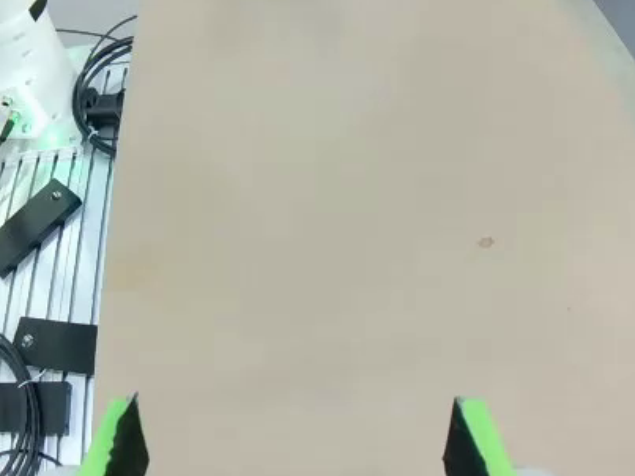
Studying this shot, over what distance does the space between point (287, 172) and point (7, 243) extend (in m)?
0.40

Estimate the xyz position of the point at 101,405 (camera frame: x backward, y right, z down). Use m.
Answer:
(-0.429, -0.176, 0.138)

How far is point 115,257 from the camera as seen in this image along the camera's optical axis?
0.50 metres

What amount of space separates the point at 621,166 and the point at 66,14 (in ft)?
7.34

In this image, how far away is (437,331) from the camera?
462 millimetres

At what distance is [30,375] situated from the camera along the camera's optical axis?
1.908 ft

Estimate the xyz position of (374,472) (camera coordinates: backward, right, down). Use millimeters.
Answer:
(-404, 45, 176)

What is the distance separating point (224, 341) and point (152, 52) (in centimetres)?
39.7

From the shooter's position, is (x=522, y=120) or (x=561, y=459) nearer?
(x=561, y=459)

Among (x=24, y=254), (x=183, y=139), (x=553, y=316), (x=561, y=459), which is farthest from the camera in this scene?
(x=24, y=254)

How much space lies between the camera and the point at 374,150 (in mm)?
561

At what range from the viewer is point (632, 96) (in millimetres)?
1832

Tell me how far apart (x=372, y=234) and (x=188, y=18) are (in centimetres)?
40.6

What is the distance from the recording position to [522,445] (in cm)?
41.2

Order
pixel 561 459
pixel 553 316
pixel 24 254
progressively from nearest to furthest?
pixel 561 459 → pixel 553 316 → pixel 24 254

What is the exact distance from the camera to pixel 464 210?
1.715 ft

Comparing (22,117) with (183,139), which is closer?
(183,139)

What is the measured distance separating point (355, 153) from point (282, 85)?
129mm

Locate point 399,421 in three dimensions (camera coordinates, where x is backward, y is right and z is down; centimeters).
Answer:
(-42.4, 6.5, 14.2)

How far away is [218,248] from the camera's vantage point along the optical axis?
504 mm

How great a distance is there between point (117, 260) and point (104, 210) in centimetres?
25.0

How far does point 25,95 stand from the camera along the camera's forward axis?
72.0 cm

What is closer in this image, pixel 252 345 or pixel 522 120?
pixel 252 345
